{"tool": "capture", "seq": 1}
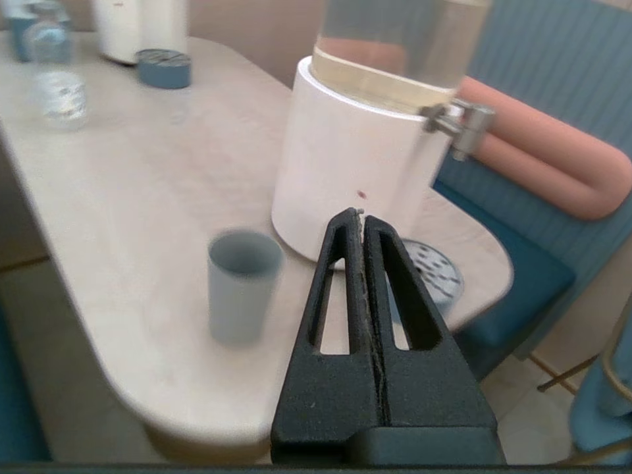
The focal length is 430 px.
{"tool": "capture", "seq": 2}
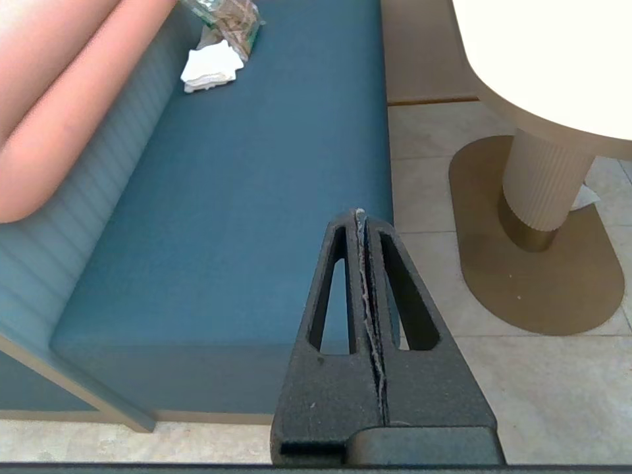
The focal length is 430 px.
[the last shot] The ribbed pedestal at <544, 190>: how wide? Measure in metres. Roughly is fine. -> 0.41
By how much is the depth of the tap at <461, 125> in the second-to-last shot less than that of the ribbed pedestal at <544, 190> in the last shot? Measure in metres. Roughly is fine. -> 0.52
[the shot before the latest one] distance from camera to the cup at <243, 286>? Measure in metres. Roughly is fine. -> 0.41
